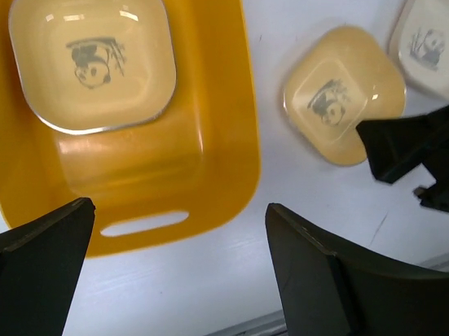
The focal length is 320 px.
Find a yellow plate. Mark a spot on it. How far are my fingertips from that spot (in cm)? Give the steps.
Where the fingertips would meet: pixel (177, 207), depth: about 14.9 cm
Yellow plate: pixel (345, 83), depth: about 40.4 cm
Forward = object depth - fingertip depth = 40.4 - 14.9 = 25.5 cm
Right of the fingertips: about 20.3 cm
Down from the fingertips: about -12.9 cm
Straight-line distance = sqrt(forward^2 + right^2 + down^2) = sqrt(25.5^2 + 20.3^2 + (-12.9)^2) = 35.1 cm
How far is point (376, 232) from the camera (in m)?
0.432
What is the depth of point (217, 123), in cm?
34.2
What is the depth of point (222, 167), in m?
0.336
